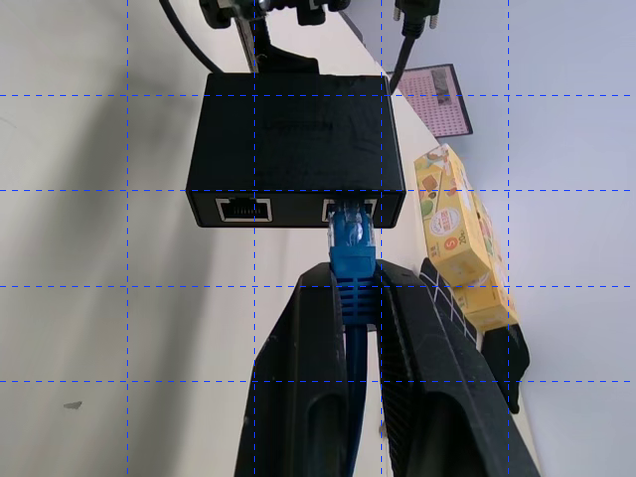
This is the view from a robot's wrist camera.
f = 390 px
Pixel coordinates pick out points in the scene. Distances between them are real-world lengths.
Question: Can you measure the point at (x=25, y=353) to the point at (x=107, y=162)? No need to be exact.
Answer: 0.10 m.

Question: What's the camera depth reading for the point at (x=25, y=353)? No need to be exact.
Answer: 0.14 m.

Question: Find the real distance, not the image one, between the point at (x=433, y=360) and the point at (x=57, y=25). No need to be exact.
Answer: 0.25 m.

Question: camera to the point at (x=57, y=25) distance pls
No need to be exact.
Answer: 0.21 m.

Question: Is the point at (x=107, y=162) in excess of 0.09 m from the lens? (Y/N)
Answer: Y.

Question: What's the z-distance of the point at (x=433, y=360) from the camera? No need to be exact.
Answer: 0.06 m.

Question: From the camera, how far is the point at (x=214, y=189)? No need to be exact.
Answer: 0.11 m.

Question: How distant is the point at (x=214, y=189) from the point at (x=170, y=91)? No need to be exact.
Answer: 0.18 m.

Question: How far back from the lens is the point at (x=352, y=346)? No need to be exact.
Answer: 0.09 m.

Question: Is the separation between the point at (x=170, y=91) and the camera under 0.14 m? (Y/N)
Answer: N.

